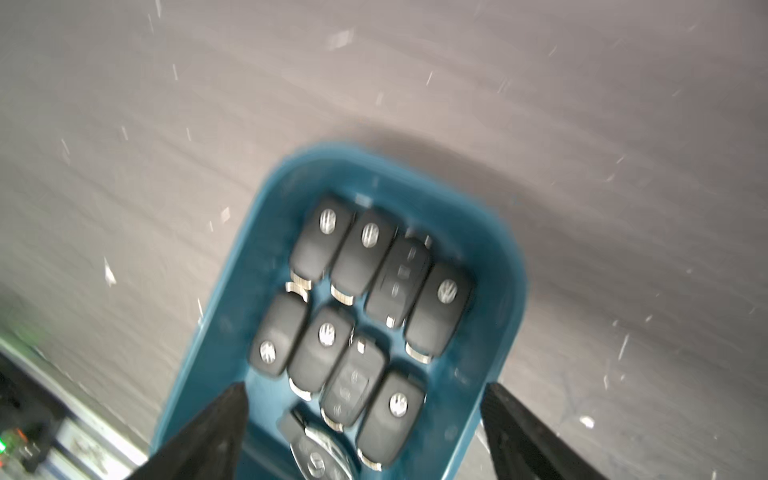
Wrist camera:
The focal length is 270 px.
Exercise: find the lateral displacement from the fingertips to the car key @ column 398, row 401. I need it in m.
0.017 to the right
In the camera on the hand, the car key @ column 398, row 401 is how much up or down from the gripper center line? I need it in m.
0.094 down
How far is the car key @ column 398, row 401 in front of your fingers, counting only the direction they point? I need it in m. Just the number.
0.063
